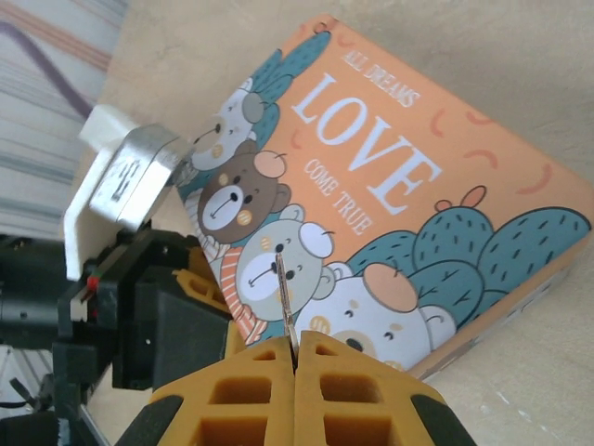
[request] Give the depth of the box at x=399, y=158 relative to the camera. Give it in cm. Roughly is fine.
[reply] 14 centimeters
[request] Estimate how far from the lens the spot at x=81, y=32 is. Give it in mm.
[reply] 649 millimeters
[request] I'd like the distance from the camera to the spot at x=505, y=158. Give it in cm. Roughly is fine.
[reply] 12 centimeters
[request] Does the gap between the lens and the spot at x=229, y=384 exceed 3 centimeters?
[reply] yep
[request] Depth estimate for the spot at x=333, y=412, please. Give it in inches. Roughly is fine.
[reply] 2 inches
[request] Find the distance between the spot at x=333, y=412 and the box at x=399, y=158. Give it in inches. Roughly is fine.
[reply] 4 inches
